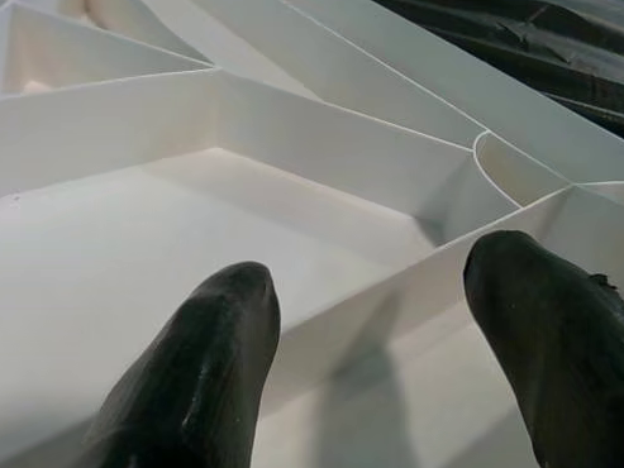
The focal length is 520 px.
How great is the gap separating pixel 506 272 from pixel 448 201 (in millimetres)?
97

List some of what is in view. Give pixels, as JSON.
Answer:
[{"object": "ribbed underside", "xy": [108, 206]}]

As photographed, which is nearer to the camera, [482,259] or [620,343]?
[620,343]

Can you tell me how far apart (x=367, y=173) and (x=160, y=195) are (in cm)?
7.4

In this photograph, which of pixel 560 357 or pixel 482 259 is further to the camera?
pixel 482 259

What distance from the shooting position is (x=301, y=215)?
18.2cm

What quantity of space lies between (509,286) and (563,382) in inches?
0.88

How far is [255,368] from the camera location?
0.086 meters

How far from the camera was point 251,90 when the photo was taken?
7.41 inches

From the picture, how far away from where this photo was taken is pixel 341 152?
18.8 centimetres

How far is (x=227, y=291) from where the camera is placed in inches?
3.22

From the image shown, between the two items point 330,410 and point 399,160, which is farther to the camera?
point 399,160

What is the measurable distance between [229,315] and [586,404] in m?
0.049

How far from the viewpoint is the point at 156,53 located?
0.192 meters

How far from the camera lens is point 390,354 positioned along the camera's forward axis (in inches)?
5.62

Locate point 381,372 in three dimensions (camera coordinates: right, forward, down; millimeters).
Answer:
(19, 139, 37)

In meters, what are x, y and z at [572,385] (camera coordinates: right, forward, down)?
(0.034, 0.065, 0.020)

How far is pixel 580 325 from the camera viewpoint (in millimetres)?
67
